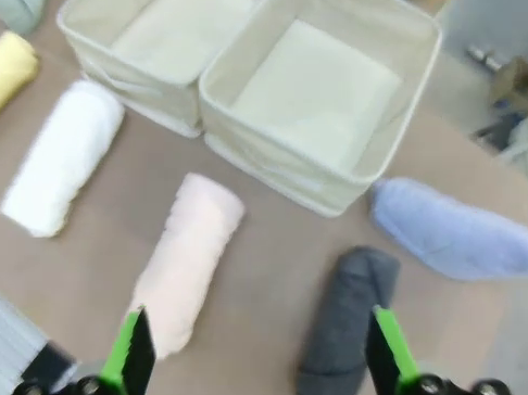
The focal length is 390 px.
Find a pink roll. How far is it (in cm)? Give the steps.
Position in the image: (184, 263)
Edges: (151, 255), (211, 281)
Size in the image = sqrt((211 - 151)**2 + (281 - 255)**2) = 65 px
Physical size ~ 7.6 cm
Depth = focal length * physical size / size in the image = 390 * 7.6 / 65 = 45.6 cm
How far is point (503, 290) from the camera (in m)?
0.517
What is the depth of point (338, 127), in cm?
55.1
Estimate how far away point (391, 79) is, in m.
0.573
